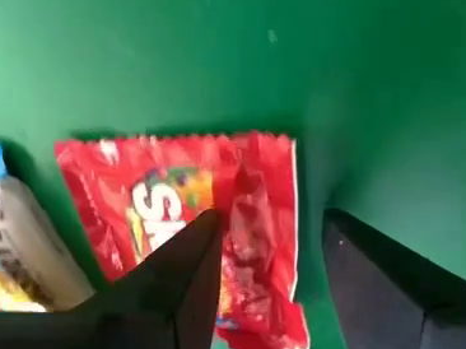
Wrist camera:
If the wrist camera were aimed at the white-and-blue bar near (8,224), which way should it pan to aim at the red packet near (168,205), left or right?
Answer:
Right.
Seen from the camera, is the motion left or right when the hand shifts sideways from where the white-and-blue bar near (8,224) is to where the red packet near (168,205) is?
Answer:
Right.
